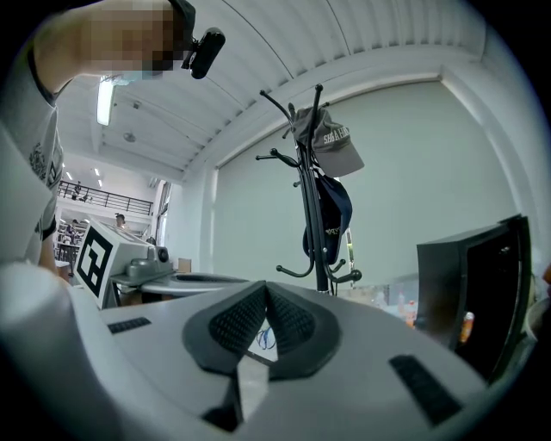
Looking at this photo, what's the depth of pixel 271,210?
131.1 cm.

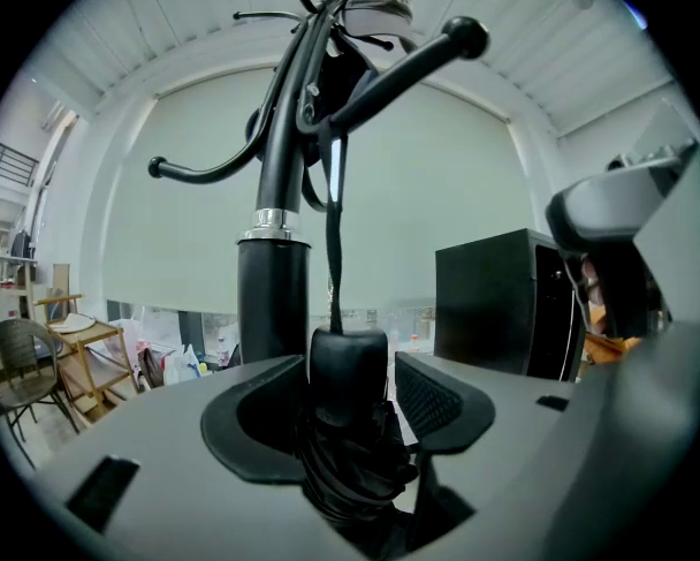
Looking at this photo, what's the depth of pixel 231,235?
73.6 cm.

